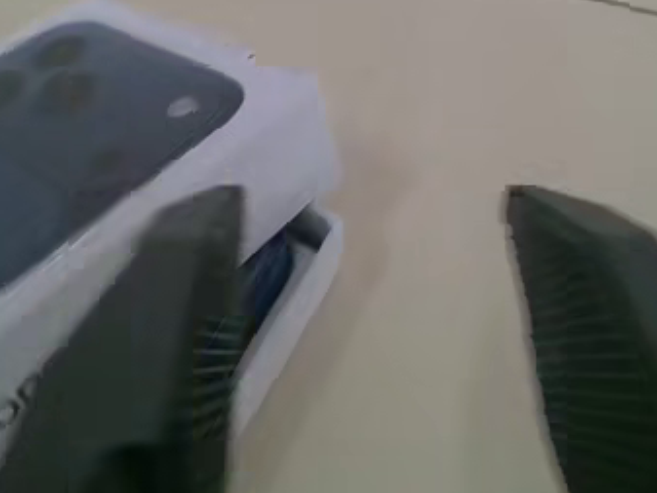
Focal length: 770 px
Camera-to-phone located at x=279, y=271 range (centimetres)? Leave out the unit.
14.8
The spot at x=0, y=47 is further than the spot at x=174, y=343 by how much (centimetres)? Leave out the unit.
9.8
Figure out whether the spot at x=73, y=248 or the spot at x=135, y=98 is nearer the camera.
spot at x=73, y=248
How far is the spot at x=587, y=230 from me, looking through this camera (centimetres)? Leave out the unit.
8.0
